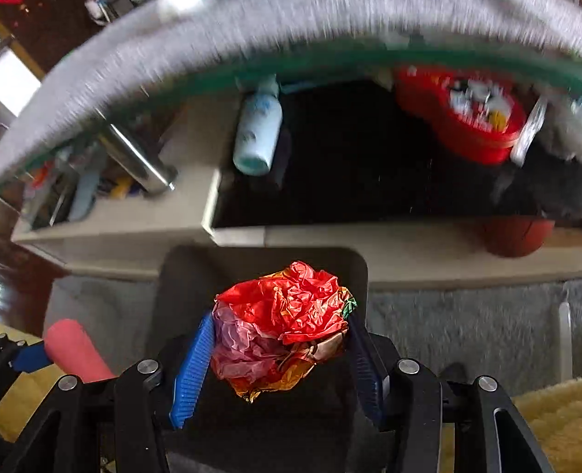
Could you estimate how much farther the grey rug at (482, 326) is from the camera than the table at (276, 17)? Roughly 23.8 centimetres.
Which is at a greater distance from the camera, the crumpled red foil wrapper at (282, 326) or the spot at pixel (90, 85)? The spot at pixel (90, 85) is farther.
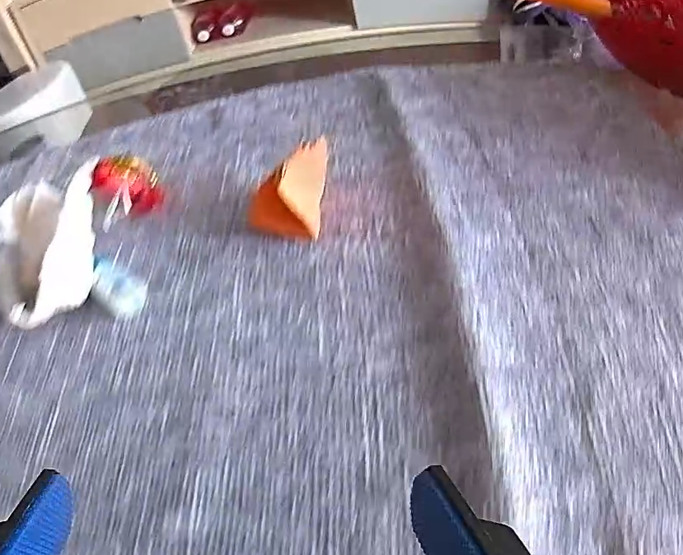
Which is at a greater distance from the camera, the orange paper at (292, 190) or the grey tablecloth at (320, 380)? The orange paper is farther.
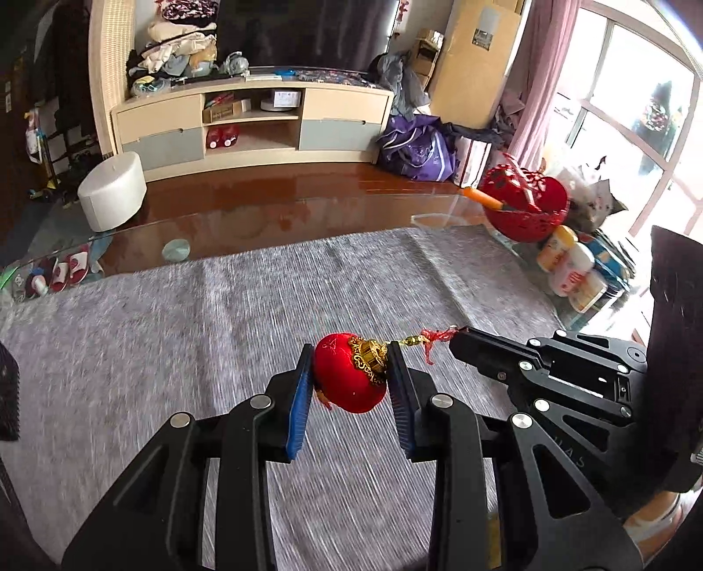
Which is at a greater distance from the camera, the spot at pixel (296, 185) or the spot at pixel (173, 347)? The spot at pixel (296, 185) is farther.
